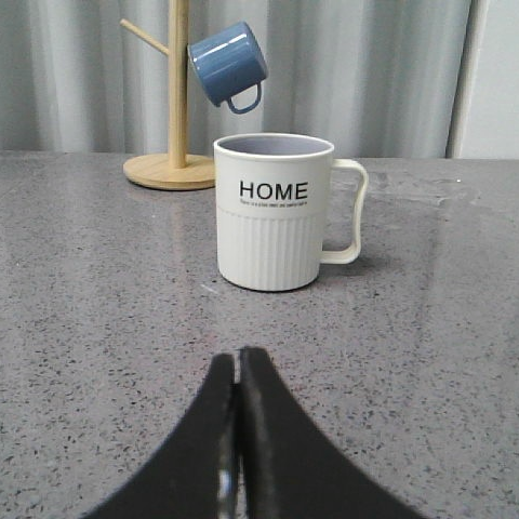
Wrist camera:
Moving forward 100 millimetres along where it's aimed, does the hand stay short of the HOME mug? Answer yes or no.
=> yes
Sighting down the gripper, is the HOME mug within 20 millimetres of that line? Answer yes or no.
=> no
